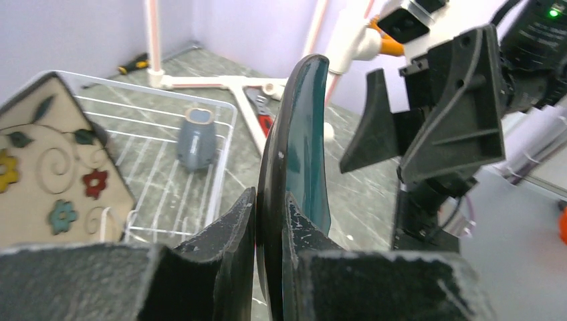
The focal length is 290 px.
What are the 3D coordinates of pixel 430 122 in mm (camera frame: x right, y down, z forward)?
(109, -29, 212)

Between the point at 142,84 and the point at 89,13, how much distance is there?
16.9cm

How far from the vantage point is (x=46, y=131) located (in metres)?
0.274

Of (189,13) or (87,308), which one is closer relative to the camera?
(87,308)

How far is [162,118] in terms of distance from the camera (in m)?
0.615

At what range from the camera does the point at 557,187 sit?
2.563 ft

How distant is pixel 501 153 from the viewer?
0.682 ft

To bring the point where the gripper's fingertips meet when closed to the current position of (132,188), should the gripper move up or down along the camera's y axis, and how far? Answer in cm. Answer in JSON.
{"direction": "down", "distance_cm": 2.5}

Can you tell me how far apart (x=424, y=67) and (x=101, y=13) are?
0.640 metres

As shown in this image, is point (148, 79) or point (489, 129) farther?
point (148, 79)

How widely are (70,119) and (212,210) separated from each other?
235 mm

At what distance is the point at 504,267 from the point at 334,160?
38.1 cm

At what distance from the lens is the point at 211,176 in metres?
0.532

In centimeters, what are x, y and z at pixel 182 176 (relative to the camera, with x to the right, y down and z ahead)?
(-17.8, 2.6, 51.4)

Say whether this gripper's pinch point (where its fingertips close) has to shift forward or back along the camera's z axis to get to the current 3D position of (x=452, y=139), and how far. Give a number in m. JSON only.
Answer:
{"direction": "forward", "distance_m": 0.064}

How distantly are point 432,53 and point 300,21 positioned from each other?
58.1 centimetres

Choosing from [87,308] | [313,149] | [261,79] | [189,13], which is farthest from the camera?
[189,13]

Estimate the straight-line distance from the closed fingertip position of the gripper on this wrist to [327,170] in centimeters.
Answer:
48.4

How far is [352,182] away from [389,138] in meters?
0.312

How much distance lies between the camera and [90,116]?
1.861 ft

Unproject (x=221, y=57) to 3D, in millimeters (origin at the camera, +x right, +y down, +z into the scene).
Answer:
(-187, -319, 879)

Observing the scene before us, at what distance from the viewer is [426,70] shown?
0.896ft

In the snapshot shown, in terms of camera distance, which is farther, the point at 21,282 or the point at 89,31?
the point at 89,31

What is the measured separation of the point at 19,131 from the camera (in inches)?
9.58

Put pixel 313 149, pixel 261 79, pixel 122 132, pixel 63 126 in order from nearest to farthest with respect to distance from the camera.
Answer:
pixel 313 149
pixel 63 126
pixel 122 132
pixel 261 79

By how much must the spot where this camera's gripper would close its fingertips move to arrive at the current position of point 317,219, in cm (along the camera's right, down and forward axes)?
(3.0, 2.2, 4.9)

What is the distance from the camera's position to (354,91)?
81.2 centimetres
